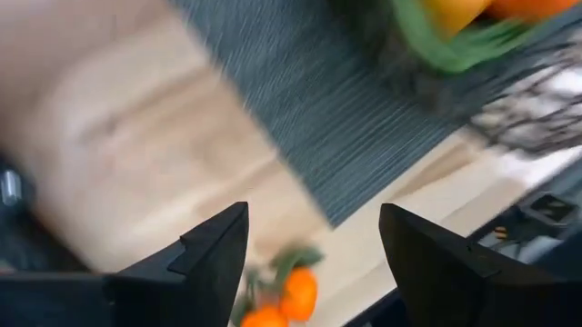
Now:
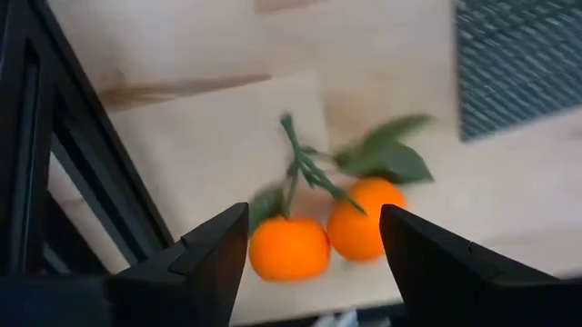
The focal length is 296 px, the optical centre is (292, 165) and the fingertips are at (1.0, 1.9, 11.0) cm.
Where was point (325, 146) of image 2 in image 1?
[260, 262]
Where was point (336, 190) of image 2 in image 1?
[278, 285]
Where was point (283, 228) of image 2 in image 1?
[256, 317]
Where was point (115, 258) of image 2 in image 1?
out of view
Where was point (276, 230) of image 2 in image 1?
[253, 319]
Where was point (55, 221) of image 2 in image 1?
out of view
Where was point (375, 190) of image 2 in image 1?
[297, 278]
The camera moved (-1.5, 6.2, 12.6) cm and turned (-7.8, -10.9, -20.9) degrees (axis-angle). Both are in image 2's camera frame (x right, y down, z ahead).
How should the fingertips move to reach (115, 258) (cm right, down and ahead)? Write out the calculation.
In image 1: out of view, so can't triangulate
Depth by eye ≈ 18.3 cm
Right of the camera ≈ -11.1 cm
Down from the camera ≈ 5.8 cm
From the fingertips = (right, down, depth) - fingertips = (-11.1, 5.8, 18.3) - (1.0, 1.9, 11.0) = (-12.1, 3.9, 7.3) cm
Would the fingertips close on that exact spot? no
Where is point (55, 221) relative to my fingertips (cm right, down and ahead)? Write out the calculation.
In image 1: out of view, so can't triangulate
Depth by eye ≈ 15.6 cm
Right of the camera ≈ -12.8 cm
Down from the camera ≈ 3.0 cm
From the fingertips = (right, down, depth) - fingertips = (-12.8, 3.0, 15.6) - (1.0, 1.9, 11.0) = (-13.8, 1.1, 4.6) cm
Would the fingertips close on that exact spot? no
